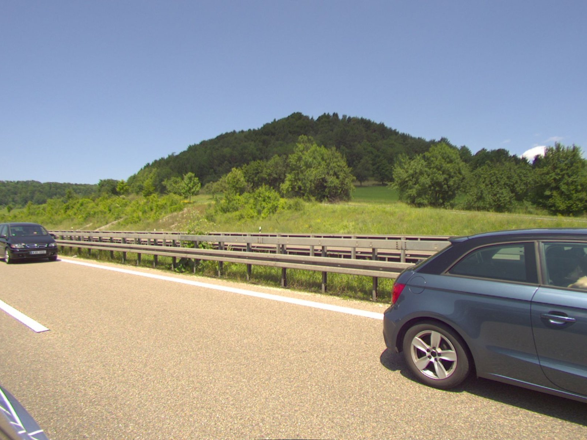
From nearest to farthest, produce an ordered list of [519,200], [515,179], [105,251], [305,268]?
[305,268], [105,251], [515,179], [519,200]

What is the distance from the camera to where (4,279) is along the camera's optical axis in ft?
34.7

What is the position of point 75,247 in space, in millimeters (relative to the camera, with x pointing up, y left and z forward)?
(-1331, 10843, 18271)

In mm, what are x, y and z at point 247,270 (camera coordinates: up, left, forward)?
(-1370, 1267, 10216)

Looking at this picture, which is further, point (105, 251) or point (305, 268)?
point (105, 251)

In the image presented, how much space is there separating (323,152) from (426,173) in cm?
1812

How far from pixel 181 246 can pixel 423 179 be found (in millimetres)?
47356

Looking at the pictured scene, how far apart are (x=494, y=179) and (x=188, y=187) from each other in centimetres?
5139

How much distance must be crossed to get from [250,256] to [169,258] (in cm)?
663

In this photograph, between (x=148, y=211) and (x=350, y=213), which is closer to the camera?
(x=350, y=213)

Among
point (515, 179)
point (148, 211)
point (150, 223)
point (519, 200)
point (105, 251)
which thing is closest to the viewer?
point (105, 251)

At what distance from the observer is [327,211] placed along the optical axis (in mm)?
41264

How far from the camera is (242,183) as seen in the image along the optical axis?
5810 centimetres

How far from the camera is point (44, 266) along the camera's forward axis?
550 inches

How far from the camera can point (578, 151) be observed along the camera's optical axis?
1956 inches

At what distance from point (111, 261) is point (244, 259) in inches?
366

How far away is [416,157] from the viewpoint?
5950 centimetres

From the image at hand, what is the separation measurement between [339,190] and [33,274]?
173ft

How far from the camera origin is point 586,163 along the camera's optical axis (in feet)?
169

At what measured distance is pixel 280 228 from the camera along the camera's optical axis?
40083 millimetres

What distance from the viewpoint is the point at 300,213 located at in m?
42.2

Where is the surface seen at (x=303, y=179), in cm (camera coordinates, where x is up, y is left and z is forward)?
(719, -187, 6651)

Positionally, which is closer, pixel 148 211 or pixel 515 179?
pixel 515 179
